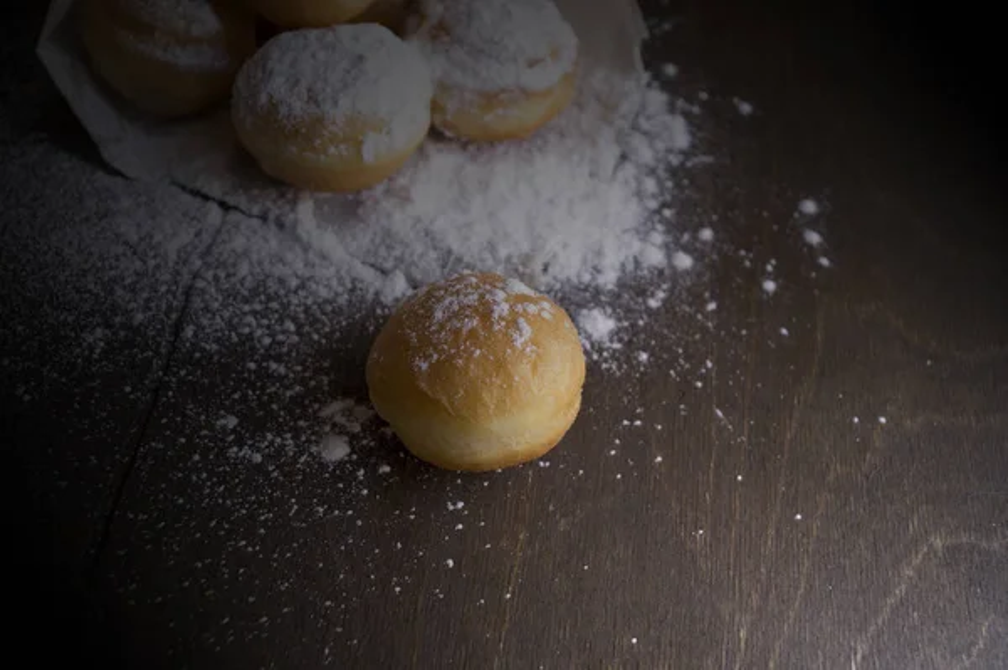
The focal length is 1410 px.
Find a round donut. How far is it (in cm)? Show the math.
Position in the image: (477, 373)
Opposite edges: (367, 373), (583, 373)
Size in the image = 583 − 367 = 216 px
Real size ≈ 6.5 cm
Depth = focal length × real size ÷ size in the image = 1410 × 6.5 ÷ 216 = 42.4 cm
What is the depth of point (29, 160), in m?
0.490
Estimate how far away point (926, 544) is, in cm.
44.2
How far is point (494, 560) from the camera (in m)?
0.426
